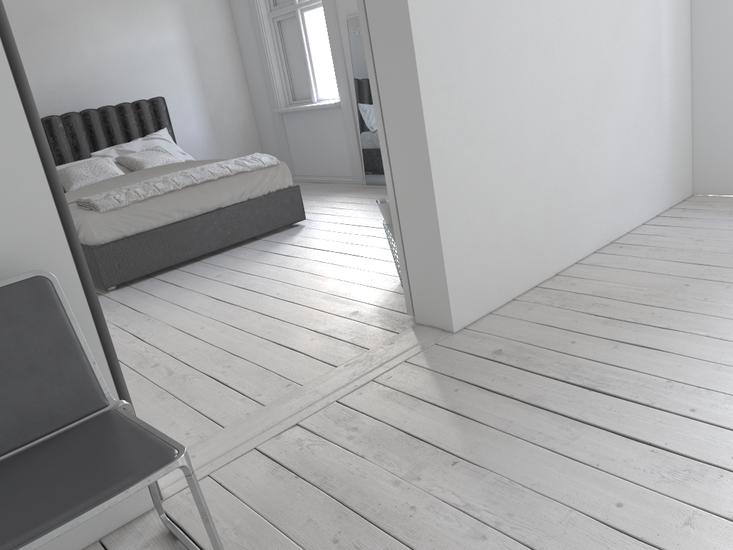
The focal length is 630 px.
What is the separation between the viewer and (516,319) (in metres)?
2.69

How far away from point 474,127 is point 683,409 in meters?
1.32

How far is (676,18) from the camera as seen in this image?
11.7 ft

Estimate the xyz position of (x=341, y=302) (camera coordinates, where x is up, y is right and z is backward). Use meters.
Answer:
(-0.15, -0.13, -3.24)

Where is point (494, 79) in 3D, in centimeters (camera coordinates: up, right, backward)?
(80, 53, -262)

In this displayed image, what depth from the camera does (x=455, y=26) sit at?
2433mm

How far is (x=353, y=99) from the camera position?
20.0 feet

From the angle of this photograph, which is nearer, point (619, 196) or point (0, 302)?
point (0, 302)

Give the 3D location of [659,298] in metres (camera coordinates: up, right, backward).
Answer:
(-0.11, 1.22, -2.64)

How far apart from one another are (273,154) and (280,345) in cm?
497

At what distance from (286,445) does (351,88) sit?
15.2ft

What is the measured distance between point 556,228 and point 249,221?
247cm

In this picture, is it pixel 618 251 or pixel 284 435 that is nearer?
pixel 284 435

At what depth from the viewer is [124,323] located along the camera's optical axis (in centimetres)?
351

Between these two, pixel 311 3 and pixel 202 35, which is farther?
pixel 202 35

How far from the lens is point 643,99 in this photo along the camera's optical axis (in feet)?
11.3

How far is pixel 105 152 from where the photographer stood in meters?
5.81

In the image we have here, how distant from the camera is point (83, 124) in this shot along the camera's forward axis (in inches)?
229

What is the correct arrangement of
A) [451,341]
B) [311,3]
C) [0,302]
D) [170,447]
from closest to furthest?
1. [170,447]
2. [0,302]
3. [451,341]
4. [311,3]

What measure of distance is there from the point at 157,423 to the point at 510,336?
1.40 metres

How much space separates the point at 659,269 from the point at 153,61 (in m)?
5.61

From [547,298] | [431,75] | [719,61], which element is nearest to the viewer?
[431,75]

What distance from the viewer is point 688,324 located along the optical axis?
2372 millimetres
